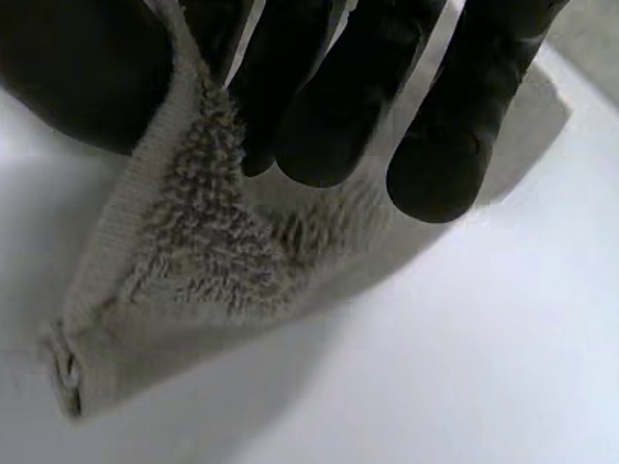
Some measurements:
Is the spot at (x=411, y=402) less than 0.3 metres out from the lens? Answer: Yes.
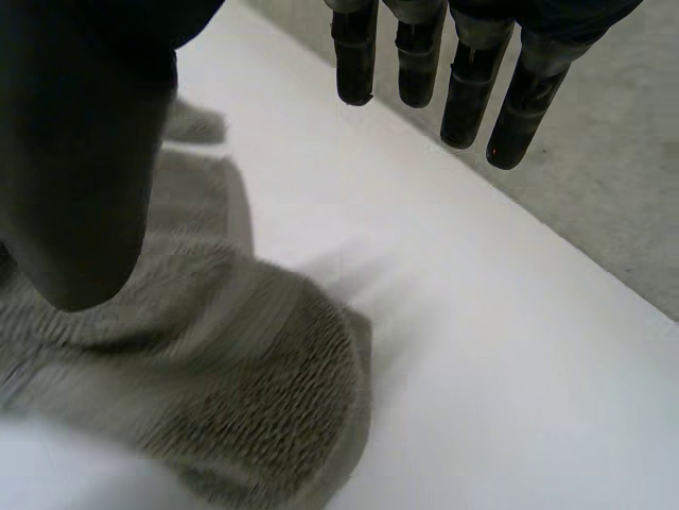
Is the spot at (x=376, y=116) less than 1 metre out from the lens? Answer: Yes.
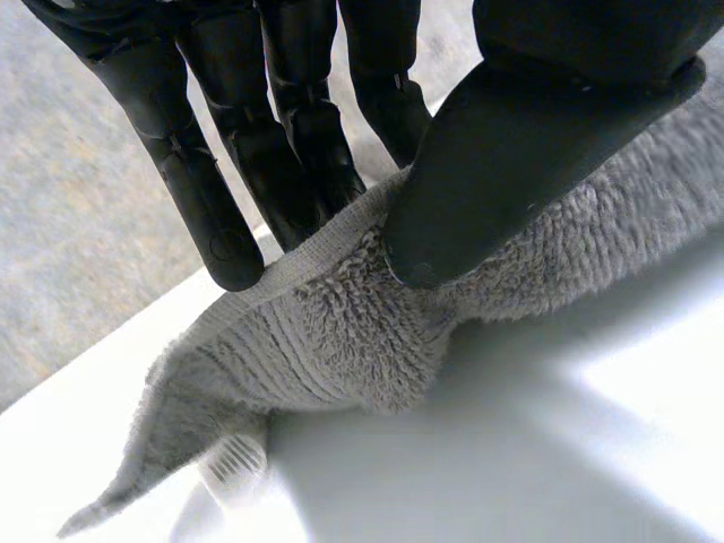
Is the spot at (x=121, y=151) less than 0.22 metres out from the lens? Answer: No.
